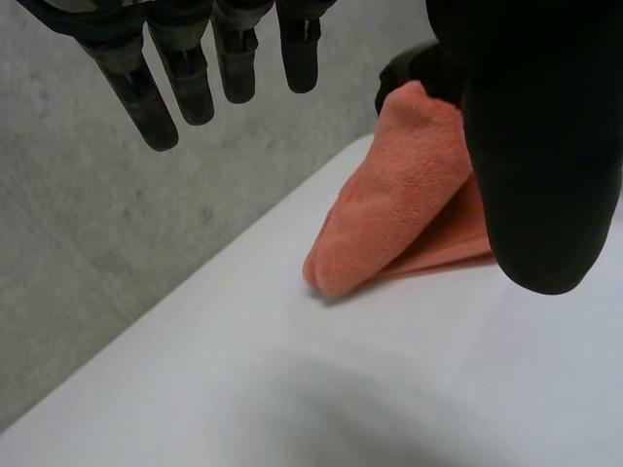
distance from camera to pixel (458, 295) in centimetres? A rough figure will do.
approximately 30 cm
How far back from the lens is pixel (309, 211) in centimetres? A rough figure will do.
approximately 65 cm
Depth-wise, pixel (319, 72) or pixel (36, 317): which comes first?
pixel (36, 317)
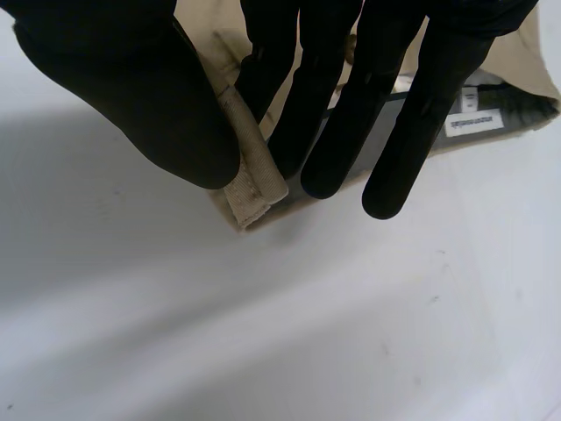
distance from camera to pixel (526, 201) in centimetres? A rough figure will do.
approximately 30 cm
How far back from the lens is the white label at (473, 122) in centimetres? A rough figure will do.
approximately 28 cm
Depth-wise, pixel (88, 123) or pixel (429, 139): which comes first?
pixel (429, 139)
